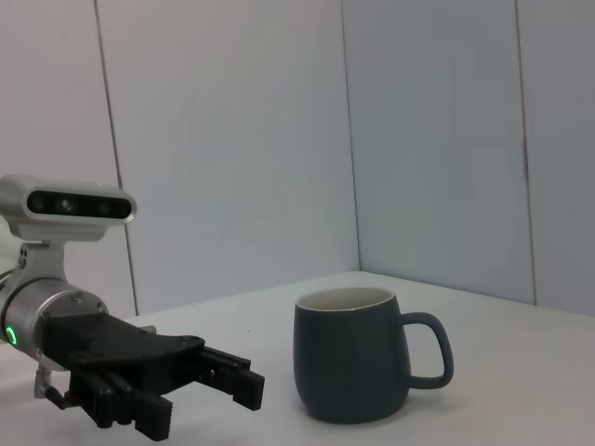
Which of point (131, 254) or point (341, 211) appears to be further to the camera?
point (341, 211)

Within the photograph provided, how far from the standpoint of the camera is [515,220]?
28.38 inches

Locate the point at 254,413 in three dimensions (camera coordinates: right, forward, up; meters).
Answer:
(-0.041, 0.472, -0.158)

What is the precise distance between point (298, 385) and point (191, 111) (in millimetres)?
539

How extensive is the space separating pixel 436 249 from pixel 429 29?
1.054 ft

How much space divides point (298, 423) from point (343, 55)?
0.726 meters

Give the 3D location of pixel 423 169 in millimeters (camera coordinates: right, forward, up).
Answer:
(182, 859, 84)

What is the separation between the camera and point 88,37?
0.795 metres

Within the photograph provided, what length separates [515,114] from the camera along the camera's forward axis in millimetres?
697

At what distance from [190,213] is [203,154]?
0.313 feet

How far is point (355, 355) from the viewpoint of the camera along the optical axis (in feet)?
1.441

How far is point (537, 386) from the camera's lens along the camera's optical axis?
471 millimetres

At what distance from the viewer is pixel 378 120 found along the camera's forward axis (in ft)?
3.083

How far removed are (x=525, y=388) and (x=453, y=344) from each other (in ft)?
0.428

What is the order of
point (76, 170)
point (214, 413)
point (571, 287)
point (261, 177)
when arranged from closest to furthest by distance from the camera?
point (214, 413)
point (571, 287)
point (76, 170)
point (261, 177)

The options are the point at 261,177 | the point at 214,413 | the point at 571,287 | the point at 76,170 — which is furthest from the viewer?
the point at 261,177

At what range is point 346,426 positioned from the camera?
0.429m

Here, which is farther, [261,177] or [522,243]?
[261,177]

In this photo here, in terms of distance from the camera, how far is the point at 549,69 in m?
0.646

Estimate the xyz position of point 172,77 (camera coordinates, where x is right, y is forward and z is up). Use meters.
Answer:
(-0.199, 0.858, 0.223)

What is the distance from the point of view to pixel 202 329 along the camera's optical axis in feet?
2.476

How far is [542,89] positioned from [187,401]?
51.7 centimetres

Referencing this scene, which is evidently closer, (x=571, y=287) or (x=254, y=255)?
(x=571, y=287)
